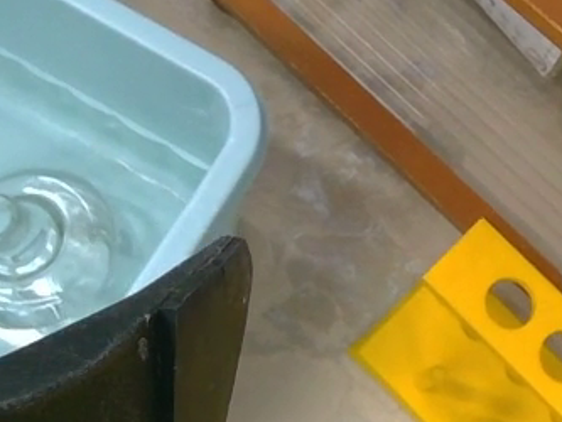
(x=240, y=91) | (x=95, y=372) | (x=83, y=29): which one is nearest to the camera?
(x=95, y=372)

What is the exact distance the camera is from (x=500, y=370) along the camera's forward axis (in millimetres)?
367

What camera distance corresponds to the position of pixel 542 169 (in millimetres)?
406

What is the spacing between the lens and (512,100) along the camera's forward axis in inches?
16.40

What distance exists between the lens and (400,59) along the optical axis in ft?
1.385

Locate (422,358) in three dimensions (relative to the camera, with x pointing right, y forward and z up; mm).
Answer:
(73, 372, -76)

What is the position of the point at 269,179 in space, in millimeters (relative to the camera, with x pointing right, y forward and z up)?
(-5, 419, 18)

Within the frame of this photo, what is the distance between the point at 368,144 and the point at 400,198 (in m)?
0.036

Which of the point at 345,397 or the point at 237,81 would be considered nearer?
the point at 237,81

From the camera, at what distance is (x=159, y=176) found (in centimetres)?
41.8

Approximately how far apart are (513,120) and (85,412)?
1.231 ft

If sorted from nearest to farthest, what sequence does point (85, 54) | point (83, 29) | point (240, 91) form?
point (240, 91)
point (83, 29)
point (85, 54)

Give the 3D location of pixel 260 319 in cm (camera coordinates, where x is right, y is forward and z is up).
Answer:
(-0.9, 39.8, -5.7)

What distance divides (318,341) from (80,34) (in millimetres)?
191

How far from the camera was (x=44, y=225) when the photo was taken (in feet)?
1.358

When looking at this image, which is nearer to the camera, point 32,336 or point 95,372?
point 95,372

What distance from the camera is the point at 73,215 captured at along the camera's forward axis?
416mm

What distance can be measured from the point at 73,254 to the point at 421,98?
0.208m

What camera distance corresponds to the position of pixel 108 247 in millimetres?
412

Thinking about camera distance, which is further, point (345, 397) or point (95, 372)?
point (345, 397)

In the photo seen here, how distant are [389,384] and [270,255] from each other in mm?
94

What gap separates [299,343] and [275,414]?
0.122 ft

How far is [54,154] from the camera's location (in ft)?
1.406
